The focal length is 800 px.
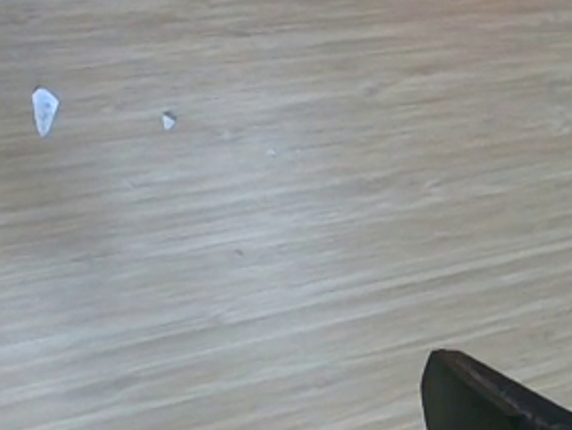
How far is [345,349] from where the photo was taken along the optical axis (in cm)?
35.3

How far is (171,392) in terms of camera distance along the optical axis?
31.9 centimetres

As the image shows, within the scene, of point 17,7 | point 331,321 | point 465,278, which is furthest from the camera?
point 465,278

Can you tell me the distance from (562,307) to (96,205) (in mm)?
242

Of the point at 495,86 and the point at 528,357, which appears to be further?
the point at 528,357

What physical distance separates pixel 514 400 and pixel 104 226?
212 mm

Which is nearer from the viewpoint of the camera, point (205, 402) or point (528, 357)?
point (205, 402)

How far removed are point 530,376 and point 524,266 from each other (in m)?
0.057

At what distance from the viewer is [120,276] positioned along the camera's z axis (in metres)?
0.303

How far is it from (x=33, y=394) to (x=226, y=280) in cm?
8.8

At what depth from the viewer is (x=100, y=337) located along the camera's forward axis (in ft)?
0.993

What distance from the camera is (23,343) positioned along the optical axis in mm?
290

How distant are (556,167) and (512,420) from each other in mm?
305

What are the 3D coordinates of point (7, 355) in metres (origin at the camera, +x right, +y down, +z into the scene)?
(-0.104, 0.053, 0.287)

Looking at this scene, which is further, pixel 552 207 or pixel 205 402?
pixel 552 207

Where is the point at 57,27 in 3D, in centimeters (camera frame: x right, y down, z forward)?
(-8.1, -6.6, 28.2)

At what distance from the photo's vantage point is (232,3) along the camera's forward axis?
12.18 inches

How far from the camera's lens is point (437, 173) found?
1.188ft

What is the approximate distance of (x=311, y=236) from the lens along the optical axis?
33.8 centimetres

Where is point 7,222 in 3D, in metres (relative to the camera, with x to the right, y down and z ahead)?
(-0.101, 0.003, 0.282)

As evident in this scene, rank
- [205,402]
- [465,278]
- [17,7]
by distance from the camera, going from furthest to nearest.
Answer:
[465,278], [205,402], [17,7]

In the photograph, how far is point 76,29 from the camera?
28.5 centimetres

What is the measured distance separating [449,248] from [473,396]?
25.2cm
